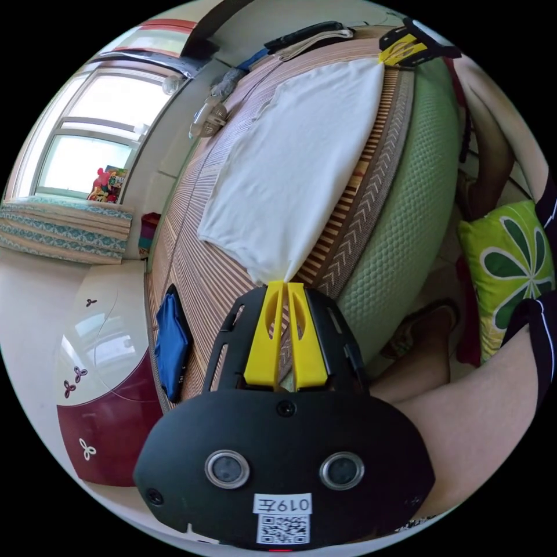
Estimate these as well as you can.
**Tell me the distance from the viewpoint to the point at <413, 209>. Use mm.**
238 mm

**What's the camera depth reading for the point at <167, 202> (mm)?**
2061 mm

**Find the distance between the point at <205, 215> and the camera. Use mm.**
610 mm

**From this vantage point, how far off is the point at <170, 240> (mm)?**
1326 mm

